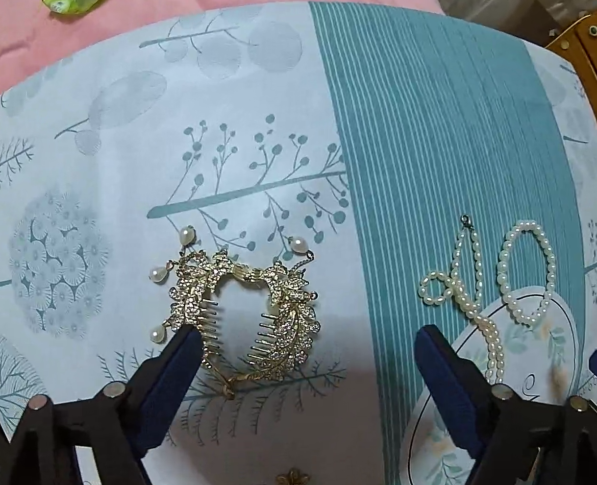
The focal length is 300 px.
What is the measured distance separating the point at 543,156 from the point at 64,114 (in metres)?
0.36

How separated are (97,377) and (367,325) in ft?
0.52

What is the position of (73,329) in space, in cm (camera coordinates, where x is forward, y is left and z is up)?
(13.2, 12.9, -4.9)

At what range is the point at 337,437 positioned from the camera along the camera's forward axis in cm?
14.7

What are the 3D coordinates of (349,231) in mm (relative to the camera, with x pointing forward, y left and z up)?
(156, -26, 6)

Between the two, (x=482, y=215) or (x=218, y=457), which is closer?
(x=218, y=457)

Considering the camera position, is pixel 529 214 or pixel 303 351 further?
pixel 529 214

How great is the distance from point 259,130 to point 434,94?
0.12 m

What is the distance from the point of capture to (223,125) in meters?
0.15

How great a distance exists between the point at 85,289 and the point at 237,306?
8.9cm

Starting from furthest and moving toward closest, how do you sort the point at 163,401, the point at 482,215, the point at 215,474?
the point at 482,215 → the point at 215,474 → the point at 163,401

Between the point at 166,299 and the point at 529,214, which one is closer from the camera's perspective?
the point at 166,299

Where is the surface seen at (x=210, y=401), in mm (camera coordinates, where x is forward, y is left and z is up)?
(140, 48, -85)

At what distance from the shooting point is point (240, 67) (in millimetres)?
154

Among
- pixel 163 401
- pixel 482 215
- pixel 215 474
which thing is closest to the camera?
pixel 163 401

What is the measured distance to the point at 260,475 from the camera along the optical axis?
13.9 centimetres

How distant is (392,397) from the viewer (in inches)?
6.02

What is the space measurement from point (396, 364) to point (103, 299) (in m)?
0.17

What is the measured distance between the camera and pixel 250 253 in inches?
5.84

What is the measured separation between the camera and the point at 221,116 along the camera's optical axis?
0.15 m

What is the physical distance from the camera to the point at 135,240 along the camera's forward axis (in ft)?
0.46

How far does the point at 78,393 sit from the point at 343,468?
0.17 metres

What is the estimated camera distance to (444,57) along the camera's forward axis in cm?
17.5
